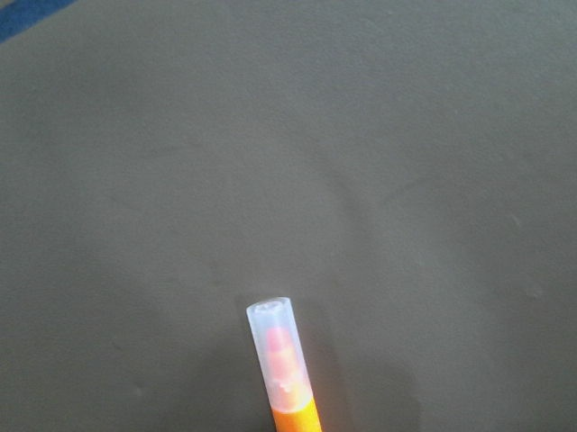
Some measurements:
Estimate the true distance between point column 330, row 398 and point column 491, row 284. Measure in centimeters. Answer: 7.2 centimeters.
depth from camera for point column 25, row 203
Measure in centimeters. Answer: 15.0 centimeters.
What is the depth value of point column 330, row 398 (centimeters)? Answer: 15.5 centimeters.
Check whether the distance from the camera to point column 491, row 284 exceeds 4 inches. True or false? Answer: True.
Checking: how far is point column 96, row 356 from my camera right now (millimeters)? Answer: 154 millimeters.
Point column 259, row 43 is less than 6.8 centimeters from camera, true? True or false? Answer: False.
